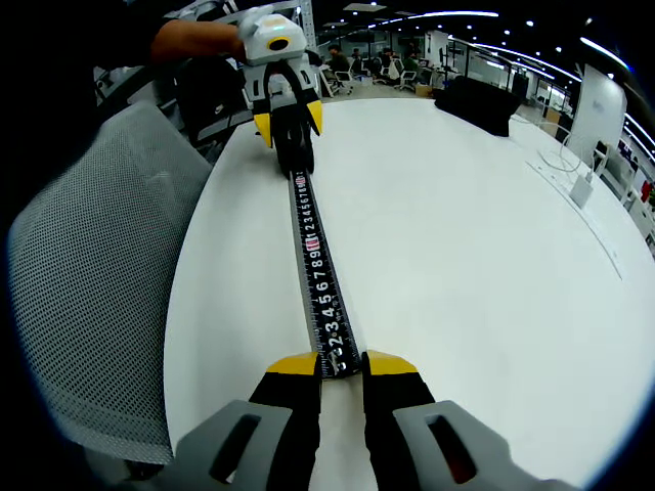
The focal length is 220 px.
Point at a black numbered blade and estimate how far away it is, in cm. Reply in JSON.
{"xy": [325, 314], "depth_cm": 13.3}
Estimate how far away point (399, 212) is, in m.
0.207
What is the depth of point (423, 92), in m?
3.174
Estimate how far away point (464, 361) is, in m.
0.115
